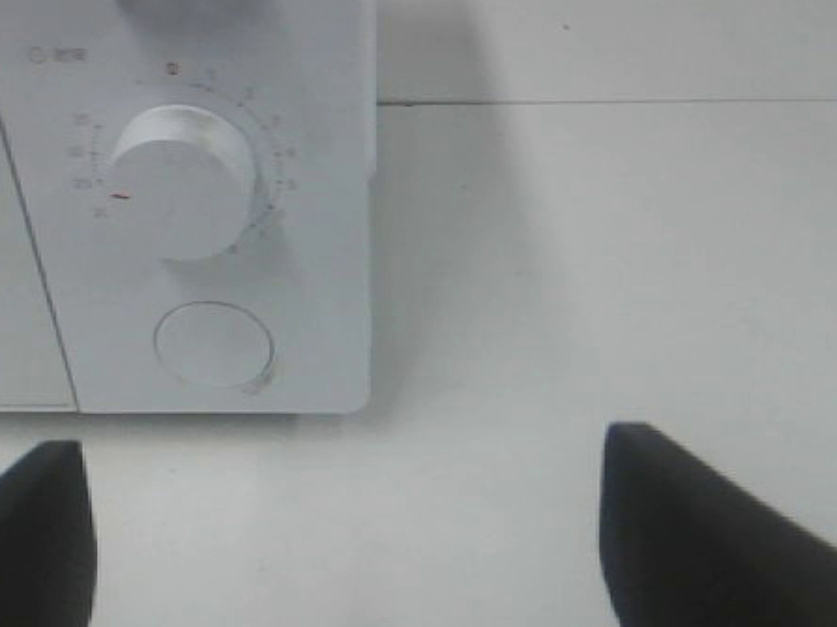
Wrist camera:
* **the microwave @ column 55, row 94 vertical displacement from TCP boresight, wrist camera:** 2.6 cm up
* **end effector tip to the round door button @ column 212, row 343 distance:** 16.3 cm
* **fingertips to the microwave along approach axis:** 13.0 cm
* **gripper lateral delta to the microwave:** 6.5 cm left
